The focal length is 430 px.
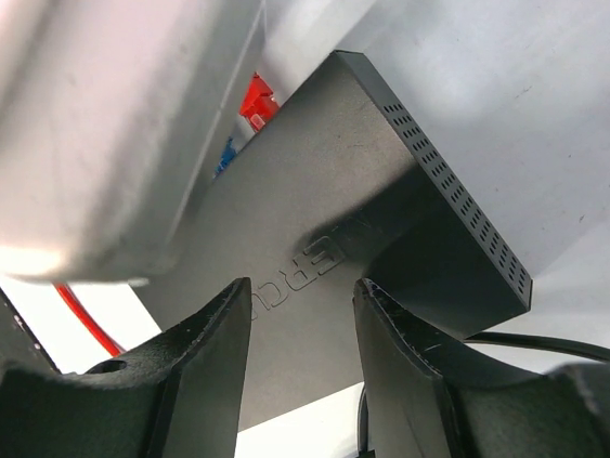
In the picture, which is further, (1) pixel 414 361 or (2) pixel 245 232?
(2) pixel 245 232

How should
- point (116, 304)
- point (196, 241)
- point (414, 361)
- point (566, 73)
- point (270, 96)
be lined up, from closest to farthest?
point (414, 361)
point (566, 73)
point (270, 96)
point (196, 241)
point (116, 304)

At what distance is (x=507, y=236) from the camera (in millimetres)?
145

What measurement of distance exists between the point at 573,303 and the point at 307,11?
0.138 meters

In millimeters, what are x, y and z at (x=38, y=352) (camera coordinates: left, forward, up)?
(223, 349, -103)

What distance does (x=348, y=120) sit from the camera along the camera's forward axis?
0.134 metres

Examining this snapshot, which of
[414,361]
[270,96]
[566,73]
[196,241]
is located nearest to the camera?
[414,361]

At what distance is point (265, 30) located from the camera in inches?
6.48

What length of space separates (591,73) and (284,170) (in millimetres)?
97

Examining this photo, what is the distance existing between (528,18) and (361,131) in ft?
0.190

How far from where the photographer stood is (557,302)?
0.469 feet

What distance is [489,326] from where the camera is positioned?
5.21 inches

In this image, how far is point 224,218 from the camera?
0.564ft

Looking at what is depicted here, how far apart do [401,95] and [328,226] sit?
0.052 meters

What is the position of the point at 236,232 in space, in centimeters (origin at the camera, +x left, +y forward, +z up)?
(2.7, 17.1, -0.1)

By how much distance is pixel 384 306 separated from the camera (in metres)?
0.113

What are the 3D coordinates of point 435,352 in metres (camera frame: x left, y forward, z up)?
(-0.026, 0.083, -0.024)

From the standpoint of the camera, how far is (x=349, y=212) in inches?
5.66

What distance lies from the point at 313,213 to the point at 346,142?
2.8 cm

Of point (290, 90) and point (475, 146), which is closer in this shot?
point (475, 146)

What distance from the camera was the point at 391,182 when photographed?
13.3 cm

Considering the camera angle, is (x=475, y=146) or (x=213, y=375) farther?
(x=475, y=146)

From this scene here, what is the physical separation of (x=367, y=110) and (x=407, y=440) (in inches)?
3.62
